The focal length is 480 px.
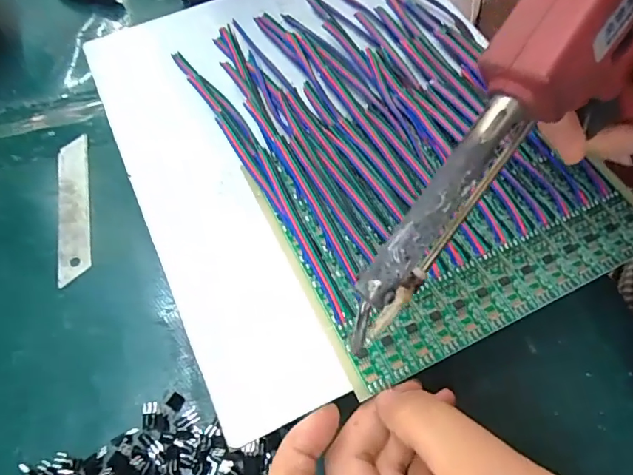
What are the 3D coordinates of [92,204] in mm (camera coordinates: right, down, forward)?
(-132, -19, 283)

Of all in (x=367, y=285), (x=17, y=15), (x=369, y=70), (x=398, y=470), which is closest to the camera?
(x=367, y=285)

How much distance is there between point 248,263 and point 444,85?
142 millimetres

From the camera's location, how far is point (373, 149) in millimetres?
247

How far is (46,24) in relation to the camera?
36.1cm

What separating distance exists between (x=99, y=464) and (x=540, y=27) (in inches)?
9.62

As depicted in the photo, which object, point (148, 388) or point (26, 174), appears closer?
point (148, 388)

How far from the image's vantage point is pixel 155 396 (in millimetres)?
230

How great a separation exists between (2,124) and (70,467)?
0.22m

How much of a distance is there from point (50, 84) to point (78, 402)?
0.22 m

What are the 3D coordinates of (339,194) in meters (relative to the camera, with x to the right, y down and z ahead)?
(0.011, -0.021, 0.239)

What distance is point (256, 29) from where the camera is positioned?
289 mm

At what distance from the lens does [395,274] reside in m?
0.16

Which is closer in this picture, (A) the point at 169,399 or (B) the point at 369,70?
(A) the point at 169,399

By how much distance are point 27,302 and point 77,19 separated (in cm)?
22.7

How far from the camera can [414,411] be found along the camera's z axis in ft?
0.54

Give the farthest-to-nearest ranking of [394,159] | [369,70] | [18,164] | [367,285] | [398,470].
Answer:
[18,164]
[369,70]
[394,159]
[398,470]
[367,285]

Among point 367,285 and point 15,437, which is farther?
point 15,437

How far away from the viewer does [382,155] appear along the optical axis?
9.67 inches

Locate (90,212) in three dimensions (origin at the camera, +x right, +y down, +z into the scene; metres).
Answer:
(-0.132, -0.014, 0.281)

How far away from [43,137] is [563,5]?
29.3cm

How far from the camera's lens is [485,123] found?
15.9 centimetres

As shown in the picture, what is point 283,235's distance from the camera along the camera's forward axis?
23.0 cm
